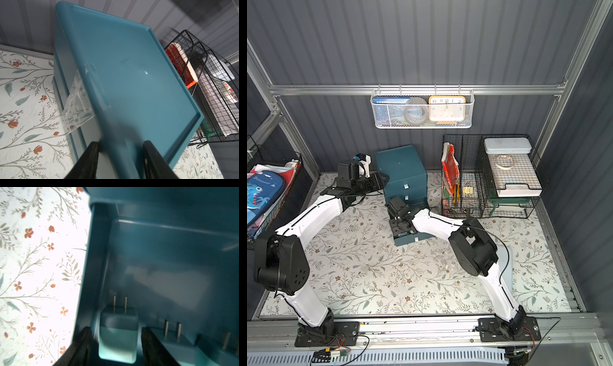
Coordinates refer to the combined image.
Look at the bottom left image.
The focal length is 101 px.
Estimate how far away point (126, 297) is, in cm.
12.9
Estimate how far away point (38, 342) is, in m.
0.142
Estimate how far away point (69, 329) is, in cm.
13.9
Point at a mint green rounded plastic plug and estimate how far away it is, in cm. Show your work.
Pixel: (118, 338)
Opposite edges: (99, 328), (137, 330)
Span in pixels = √((137 - 99)² + (330 - 328)²) = 38 px
Actual span ≈ 3.8 cm
Depth = focal length × actual span / span in pixels = 101 × 3.8 / 38 = 10.1 cm
